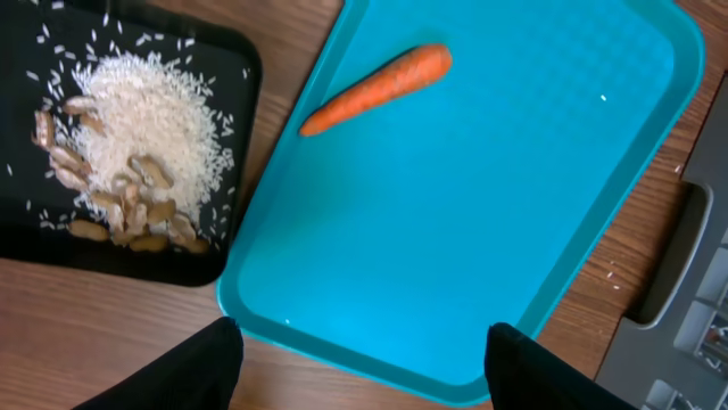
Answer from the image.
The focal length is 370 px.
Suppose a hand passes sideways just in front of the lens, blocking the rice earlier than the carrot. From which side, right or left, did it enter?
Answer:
left
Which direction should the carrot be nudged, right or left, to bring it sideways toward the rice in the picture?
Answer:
left
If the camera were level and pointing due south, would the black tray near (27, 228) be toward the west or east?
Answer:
east
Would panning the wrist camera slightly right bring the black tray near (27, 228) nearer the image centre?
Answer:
no
